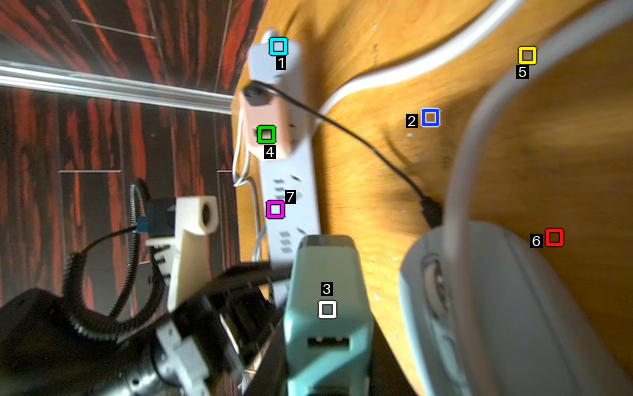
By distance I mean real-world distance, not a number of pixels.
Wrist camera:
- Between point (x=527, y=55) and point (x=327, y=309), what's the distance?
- distance from point (x=527, y=55) to point (x=327, y=309) is roughly 102 mm
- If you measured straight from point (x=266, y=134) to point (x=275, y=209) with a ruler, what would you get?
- Measured in 3D, the distance from point (x=266, y=134) to point (x=275, y=209) is 55 mm.
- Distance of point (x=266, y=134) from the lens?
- Relative to the camera, point (x=266, y=134) sits at a depth of 155 mm.
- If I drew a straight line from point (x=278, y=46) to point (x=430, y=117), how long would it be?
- Straight-line distance, point (x=278, y=46) to point (x=430, y=117): 137 mm.
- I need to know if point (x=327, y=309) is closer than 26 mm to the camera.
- no
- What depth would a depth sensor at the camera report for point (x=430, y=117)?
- The image puts point (x=430, y=117) at a depth of 108 mm.
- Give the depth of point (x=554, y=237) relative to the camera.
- Measured from the camera, point (x=554, y=237) is 73 mm away.
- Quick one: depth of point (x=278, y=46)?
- Point (x=278, y=46) is at a depth of 180 mm.
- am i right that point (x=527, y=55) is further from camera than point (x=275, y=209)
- no
